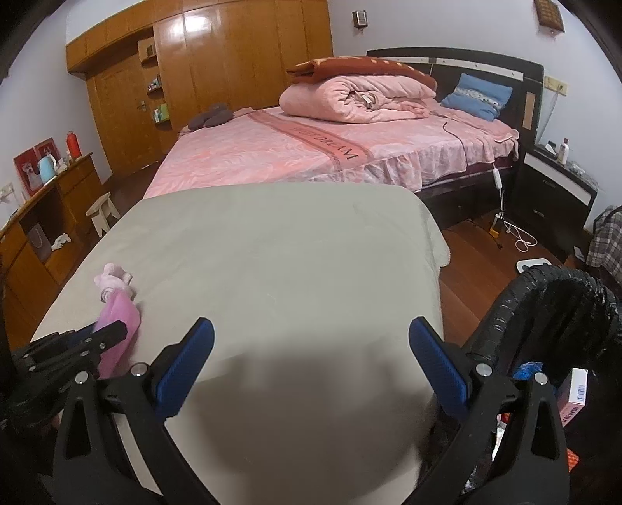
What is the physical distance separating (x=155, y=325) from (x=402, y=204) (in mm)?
329

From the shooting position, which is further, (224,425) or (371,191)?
(371,191)

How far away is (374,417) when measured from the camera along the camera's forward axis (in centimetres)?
12.5

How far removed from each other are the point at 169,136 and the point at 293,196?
126.09 inches

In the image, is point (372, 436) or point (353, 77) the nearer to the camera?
point (372, 436)

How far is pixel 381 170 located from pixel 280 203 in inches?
19.91

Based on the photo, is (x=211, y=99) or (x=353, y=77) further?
(x=211, y=99)

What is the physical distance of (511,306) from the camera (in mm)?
137

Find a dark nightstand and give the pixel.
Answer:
(556, 194)

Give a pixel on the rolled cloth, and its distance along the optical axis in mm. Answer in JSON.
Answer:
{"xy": [113, 278], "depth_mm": 198}

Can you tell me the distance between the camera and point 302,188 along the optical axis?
0.348 m

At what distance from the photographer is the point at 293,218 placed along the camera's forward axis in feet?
0.966

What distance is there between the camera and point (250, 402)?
14.0 cm

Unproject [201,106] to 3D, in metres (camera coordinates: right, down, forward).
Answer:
(-1.373, -1.832, 2.290)

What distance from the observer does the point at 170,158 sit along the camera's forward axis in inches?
34.69

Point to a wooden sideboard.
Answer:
(47, 218)

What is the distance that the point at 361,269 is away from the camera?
0.735 feet

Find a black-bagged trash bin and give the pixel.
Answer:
[552,311]

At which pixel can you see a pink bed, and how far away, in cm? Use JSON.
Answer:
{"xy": [311, 152], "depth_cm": 67.6}

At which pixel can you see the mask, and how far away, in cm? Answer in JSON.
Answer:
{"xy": [122, 309], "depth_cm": 17.7}

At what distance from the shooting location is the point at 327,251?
0.805 feet

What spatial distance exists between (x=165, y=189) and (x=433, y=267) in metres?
0.698

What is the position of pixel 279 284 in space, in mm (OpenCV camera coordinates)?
(-30, 28, 219)
